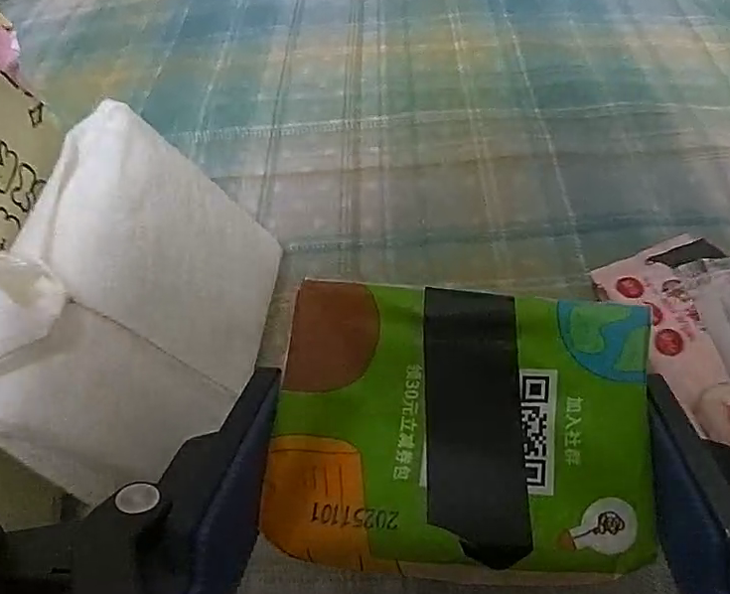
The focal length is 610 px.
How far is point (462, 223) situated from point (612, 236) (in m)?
0.048

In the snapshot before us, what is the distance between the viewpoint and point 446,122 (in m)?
0.219

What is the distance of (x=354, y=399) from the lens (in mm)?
110

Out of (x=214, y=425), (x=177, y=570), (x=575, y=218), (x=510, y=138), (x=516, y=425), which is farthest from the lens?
(x=510, y=138)

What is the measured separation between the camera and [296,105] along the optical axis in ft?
0.763

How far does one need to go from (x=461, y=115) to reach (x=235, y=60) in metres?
0.109

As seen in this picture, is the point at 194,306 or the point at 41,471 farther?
the point at 194,306

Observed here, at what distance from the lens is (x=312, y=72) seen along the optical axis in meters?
0.245

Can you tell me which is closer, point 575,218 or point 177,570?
point 177,570

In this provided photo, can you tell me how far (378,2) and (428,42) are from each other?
0.045 meters

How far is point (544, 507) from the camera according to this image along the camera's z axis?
3.78 inches

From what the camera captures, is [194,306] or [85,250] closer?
[85,250]

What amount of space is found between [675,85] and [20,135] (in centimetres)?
24.3

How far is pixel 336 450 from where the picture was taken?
10.6 centimetres

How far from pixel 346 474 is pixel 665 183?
0.156 meters

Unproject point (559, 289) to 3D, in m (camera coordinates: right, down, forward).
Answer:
(0.057, -0.002, 0.174)

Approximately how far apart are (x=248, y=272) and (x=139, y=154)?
0.043 metres

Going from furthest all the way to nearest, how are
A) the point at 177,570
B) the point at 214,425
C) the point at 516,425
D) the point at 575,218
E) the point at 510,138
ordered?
the point at 510,138 > the point at 575,218 > the point at 214,425 > the point at 516,425 > the point at 177,570

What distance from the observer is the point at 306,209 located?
201 millimetres

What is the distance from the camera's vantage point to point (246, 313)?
157 millimetres

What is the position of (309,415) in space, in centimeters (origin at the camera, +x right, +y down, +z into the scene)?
(-1.0, 2.2, 11.0)

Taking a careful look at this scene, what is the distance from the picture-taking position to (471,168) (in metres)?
0.204

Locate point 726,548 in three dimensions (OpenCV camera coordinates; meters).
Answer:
(0.045, 0.035, 0.065)
